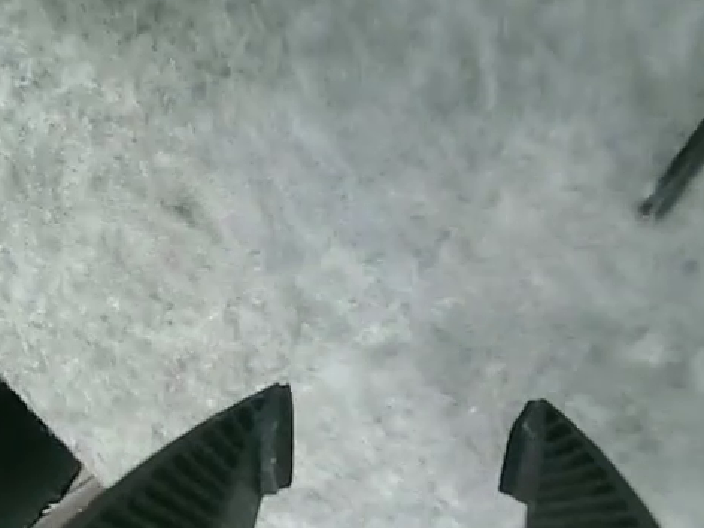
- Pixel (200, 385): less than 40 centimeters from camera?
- yes
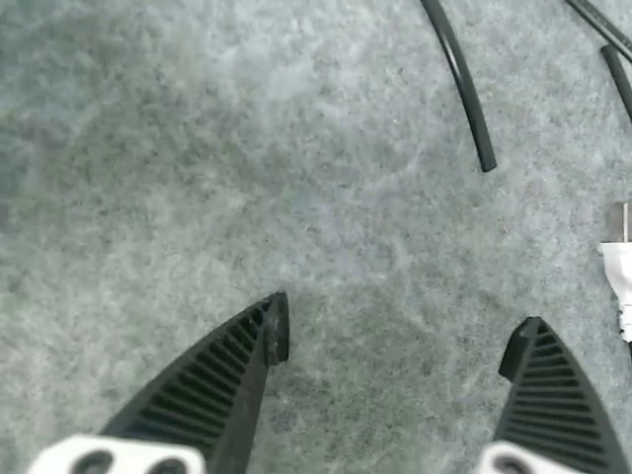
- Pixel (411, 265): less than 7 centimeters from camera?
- no
